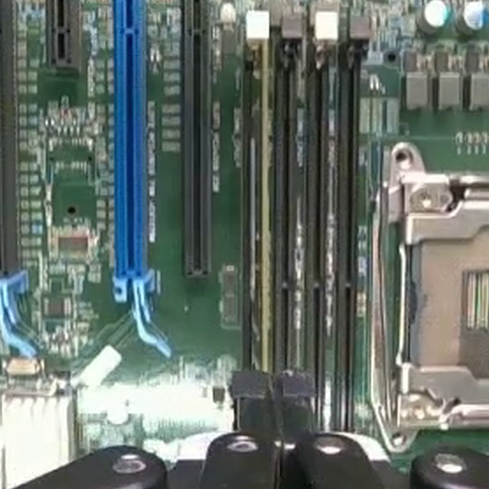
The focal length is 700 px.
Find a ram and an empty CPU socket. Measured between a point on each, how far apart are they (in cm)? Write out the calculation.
Ram: pixel (259, 194), depth ~ 22.4 cm
Empty CPU socket: pixel (488, 289), depth ~ 22.9 cm
Offset in the image plane ~ 8.2 cm
Depth offset = 22.9 - 22.4 = 0.5 cm
Total distance = sqrt(offset in the image plane**2 + depth offset**2) = sqrt(8.2**2 + 0.5**2) = 8.2 cm
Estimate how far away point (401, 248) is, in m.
0.225
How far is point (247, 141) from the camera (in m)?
0.223
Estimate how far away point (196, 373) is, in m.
0.228
